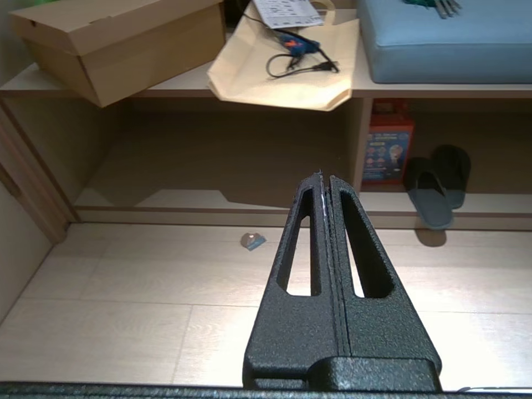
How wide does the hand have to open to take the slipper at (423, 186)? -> approx. 9.0 centimetres
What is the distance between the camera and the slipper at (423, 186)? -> approx. 100.9 centimetres
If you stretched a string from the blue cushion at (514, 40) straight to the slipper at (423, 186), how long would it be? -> approx. 42.0 centimetres
